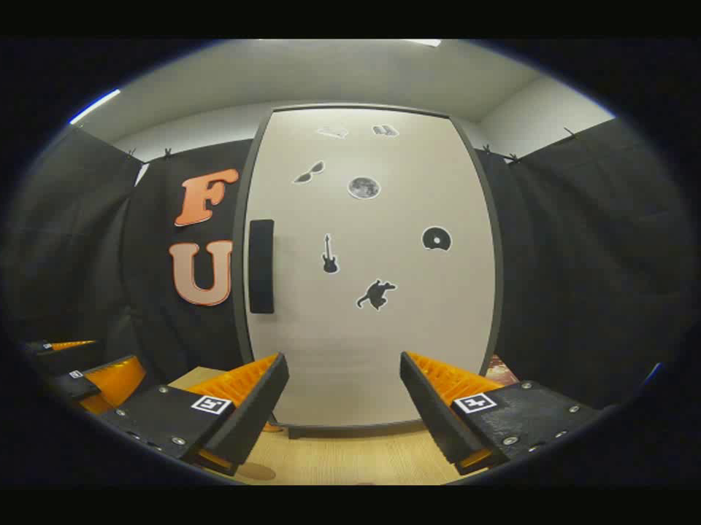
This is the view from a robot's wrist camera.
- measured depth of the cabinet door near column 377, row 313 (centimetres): 30.4
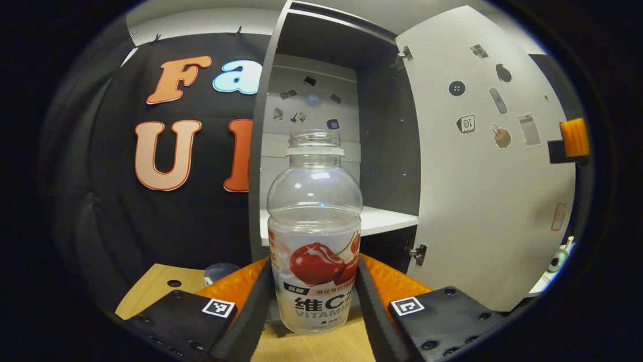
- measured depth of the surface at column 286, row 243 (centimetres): 9.4
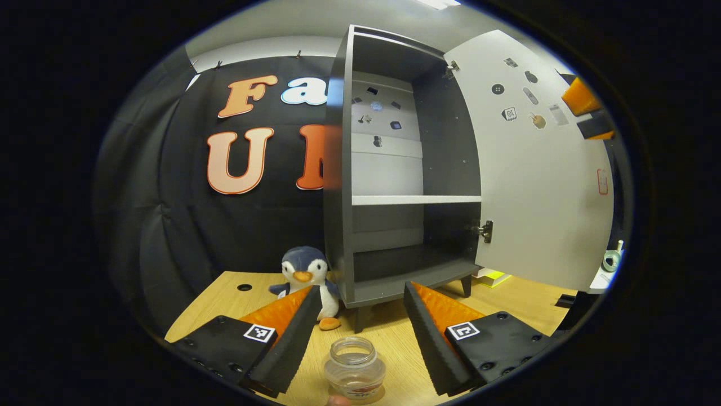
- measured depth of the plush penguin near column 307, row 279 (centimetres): 31.0
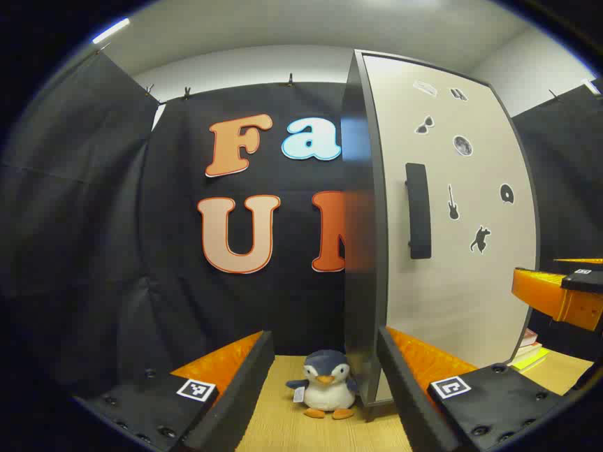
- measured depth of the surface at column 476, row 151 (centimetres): 29.1
